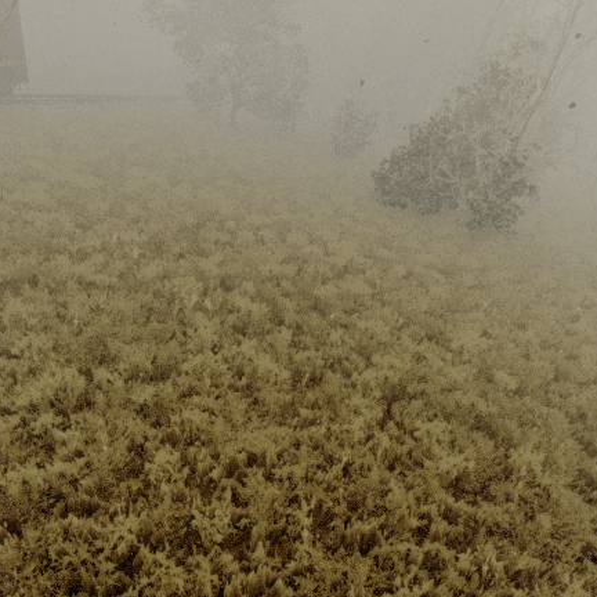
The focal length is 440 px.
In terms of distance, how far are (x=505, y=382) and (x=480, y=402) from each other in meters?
1.65

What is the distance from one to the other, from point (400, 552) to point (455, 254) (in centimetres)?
1123

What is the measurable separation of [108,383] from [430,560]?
4.72 m

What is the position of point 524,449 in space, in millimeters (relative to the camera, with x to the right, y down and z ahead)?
(3295, 2211, 6216)

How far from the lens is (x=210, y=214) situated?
14.1 meters

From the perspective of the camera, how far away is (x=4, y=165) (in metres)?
15.2

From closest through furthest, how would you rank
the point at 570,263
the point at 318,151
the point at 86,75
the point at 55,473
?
the point at 55,473 → the point at 570,263 → the point at 318,151 → the point at 86,75

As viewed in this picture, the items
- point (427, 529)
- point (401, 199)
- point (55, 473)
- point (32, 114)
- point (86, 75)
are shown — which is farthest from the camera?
point (86, 75)

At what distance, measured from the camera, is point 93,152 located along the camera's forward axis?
17892 mm

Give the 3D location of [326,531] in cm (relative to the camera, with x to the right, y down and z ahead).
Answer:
(33, 273, 497)

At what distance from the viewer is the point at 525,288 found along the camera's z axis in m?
12.5

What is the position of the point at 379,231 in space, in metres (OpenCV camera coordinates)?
(2.85, -2.30, 15.66)

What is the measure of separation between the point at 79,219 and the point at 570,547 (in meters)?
12.2

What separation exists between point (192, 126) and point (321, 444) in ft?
97.0

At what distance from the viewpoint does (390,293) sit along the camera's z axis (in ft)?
36.6

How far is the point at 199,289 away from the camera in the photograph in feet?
29.3

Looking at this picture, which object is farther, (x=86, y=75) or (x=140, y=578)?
(x=86, y=75)

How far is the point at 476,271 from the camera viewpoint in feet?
42.2

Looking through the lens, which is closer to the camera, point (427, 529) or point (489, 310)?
point (427, 529)

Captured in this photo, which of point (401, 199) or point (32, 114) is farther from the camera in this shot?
point (32, 114)

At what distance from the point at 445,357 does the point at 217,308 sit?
4449 millimetres

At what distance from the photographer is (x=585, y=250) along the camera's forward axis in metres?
17.9
